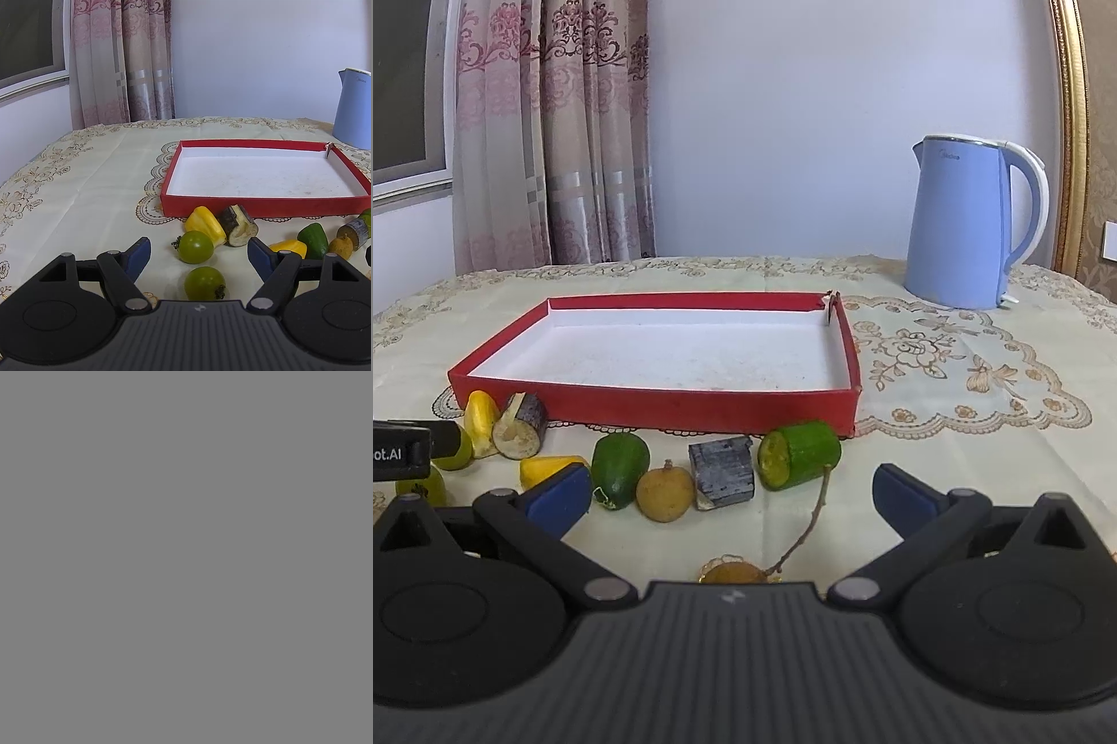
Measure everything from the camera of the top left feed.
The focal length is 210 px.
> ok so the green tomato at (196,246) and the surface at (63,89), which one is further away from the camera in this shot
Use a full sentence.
Out of the green tomato at (196,246) and the surface at (63,89), the one further from the camera is the surface at (63,89).
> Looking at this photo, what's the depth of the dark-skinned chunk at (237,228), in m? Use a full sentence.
Seen from the camera, the dark-skinned chunk at (237,228) lies at a depth of 0.209 metres.
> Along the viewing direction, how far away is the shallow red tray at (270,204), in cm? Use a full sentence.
The shallow red tray at (270,204) lies at roughly 23.8 centimetres from the camera.
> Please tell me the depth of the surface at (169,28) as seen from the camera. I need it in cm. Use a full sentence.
From the viewpoint of this photo, the surface at (169,28) is 108.1 centimetres away.
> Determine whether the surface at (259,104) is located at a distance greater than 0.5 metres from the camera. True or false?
true
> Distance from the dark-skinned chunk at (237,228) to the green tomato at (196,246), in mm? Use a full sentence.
Going straight from the green tomato at (196,246) to the dark-skinned chunk at (237,228) covers 47 millimetres.
